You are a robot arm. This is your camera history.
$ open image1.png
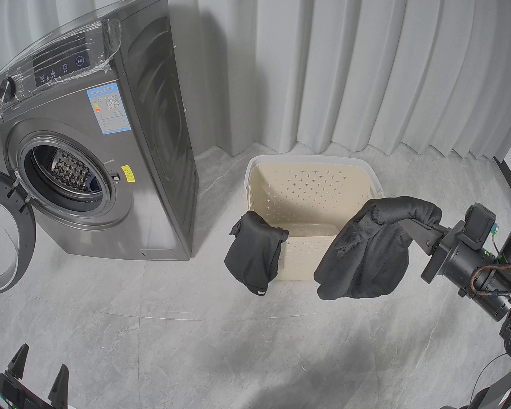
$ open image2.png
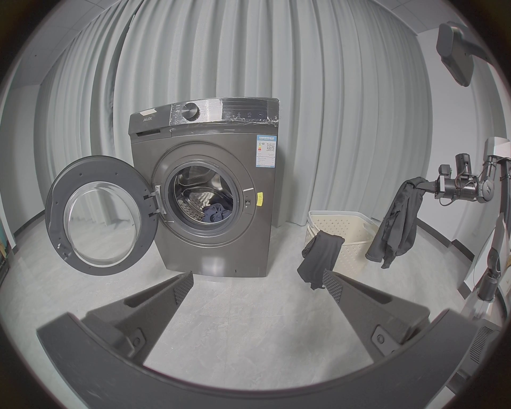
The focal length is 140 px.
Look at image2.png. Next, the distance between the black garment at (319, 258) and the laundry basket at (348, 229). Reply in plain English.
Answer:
Going straight from the black garment at (319, 258) to the laundry basket at (348, 229) covers 41.8 centimeters.
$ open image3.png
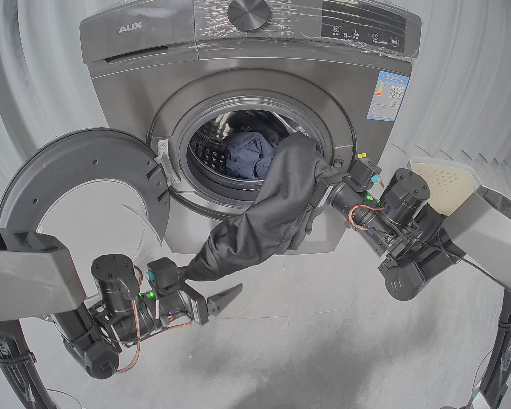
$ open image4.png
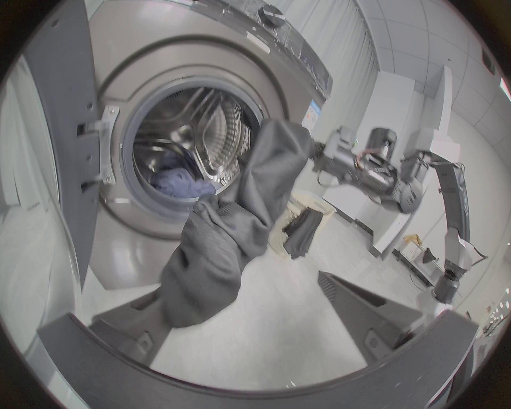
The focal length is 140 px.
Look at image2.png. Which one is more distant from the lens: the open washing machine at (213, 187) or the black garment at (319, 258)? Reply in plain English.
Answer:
Of the open washing machine at (213, 187) and the black garment at (319, 258), the more remote from the camera is the open washing machine.
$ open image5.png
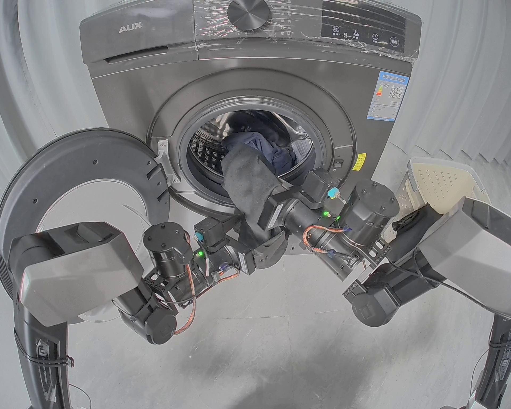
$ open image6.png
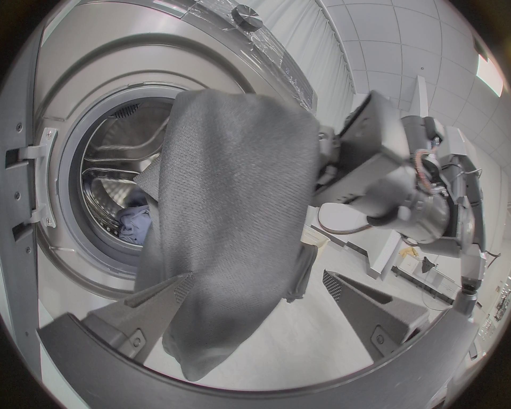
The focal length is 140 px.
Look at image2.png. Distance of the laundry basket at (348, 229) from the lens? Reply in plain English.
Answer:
The z-distance from the camera to the laundry basket at (348, 229) is 77.5 centimeters.
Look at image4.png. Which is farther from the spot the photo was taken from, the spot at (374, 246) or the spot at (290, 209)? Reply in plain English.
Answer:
From the camera's viewpoint, the farther of the spot at (374, 246) and the spot at (290, 209) is the spot at (374, 246).
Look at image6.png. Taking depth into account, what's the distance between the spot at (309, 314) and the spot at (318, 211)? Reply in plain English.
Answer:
The direct distance between the spot at (309, 314) and the spot at (318, 211) works out to 198.5 centimeters.
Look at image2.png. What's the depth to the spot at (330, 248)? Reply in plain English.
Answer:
The camera is separated from the spot at (330, 248) by 50.4 centimeters.
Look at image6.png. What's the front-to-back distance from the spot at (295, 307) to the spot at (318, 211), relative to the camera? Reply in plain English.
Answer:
Relative to the camera, the spot at (318, 211) is deeper than the spot at (295, 307) by 171.6 centimeters.
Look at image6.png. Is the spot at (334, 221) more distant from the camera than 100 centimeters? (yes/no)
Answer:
Yes
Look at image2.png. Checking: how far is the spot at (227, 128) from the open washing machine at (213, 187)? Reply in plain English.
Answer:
Measured in 3D, the distance from the spot at (227, 128) to the open washing machine at (213, 187) is 45.9 centimeters.
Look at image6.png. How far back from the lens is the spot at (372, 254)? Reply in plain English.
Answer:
By my estimate, the spot at (372, 254) is 152.6 centimeters from the camera.
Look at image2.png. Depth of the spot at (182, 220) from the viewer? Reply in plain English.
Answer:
From where the picture was taken, the spot at (182, 220) is about 58.4 centimeters away.
